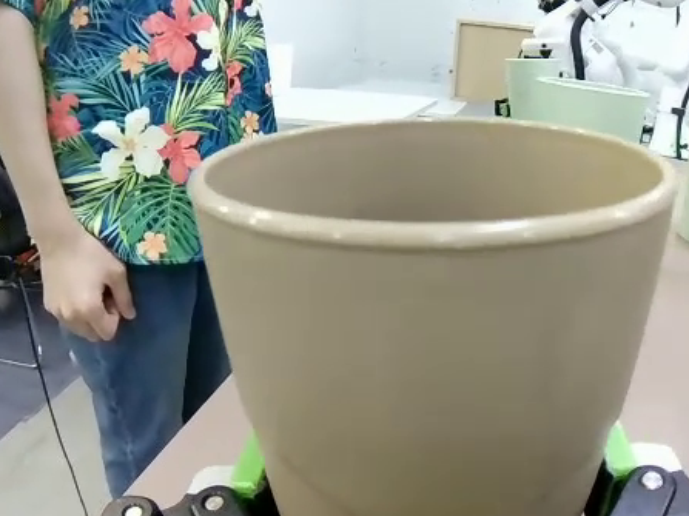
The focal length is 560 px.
Weighing pixel [595, 342] against pixel [477, 2] for camera distance, the nearer is pixel [595, 342].
Along the camera's viewing axis, pixel [26, 504] is 118.2 centimeters out.
Pixel [427, 65] has a depth from the camera of 355.9 centimeters.
Pixel [470, 110] sits 210.2 centimeters from the camera.
